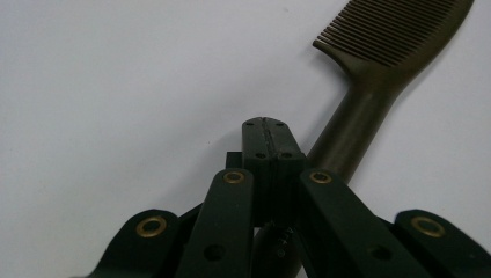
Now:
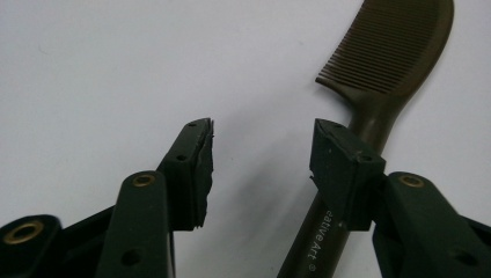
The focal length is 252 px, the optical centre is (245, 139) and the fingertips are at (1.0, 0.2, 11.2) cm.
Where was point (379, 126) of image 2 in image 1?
[377, 102]
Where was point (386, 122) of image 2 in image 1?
[385, 97]
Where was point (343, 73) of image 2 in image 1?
[345, 39]
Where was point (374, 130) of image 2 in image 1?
[371, 106]
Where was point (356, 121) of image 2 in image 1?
[351, 94]
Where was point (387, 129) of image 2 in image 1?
[386, 105]
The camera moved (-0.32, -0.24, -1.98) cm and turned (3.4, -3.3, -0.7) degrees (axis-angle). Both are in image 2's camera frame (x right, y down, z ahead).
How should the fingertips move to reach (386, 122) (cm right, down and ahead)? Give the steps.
In image 1: (385, 97)
Lens distortion: small
With the camera's turn undone = (385, 97) rotated by (-3.4, 3.3, 0.7) degrees = (404, 113)
Disparity in x = 404 - 386 = 18 px
Pixels from centre = 404 - 245 = 159 px
Depth = (focal length * move right - pixels from centre * move ahead) / disparity = (252 * (-0.32) - 159 * (-1.98)) / 18 = (-80.64 - (-314.82)) / 18 = 234.18 / 18 = 13.0 cm
Right of the camera = (x - centre x) * depth / focal length = (386 - 245) * 13.0 / 252 = 7.3 cm
Down from the camera = (y - centre y) * depth / focal length = (122 - 139) * 13.0 / 252 = -0.9 cm
From the fingertips = (right, down, depth) - fingertips = (7.3, -0.9, 13.0) - (1.0, 0.2, 11.2) = (6.3, -1.1, 1.8) cm
Between the fingers? no
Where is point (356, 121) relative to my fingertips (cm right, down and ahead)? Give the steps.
In image 1: (351, 94)
Lens distortion: small
With the camera's turn undone = (351, 94) rotated by (-3.4, 3.3, 0.7) degrees = (368, 110)
Disparity in x = 368 - 356 = 12 px
Pixels from centre = 368 - 245 = 123 px
Depth = (focal length * move right - pixels from centre * move ahead) / disparity = (252 * (-0.32) - 123 * (-1.98)) / 12 = (-80.64 - (-243.54)) / 12 = 162.9 / 12 = 13.6 cm
Right of the camera = (x - centre x) * depth / focal length = (356 - 245) * 13.6 / 252 = 6.0 cm
Down from the camera = (y - centre y) * depth / focal length = (121 - 139) * 13.6 / 252 = -1.0 cm
From the fingertips = (right, down, depth) - fingertips = (6.0, -1.0, 13.6) - (1.0, 0.2, 11.2) = (5.0, -1.2, 2.4) cm
Between the fingers? no
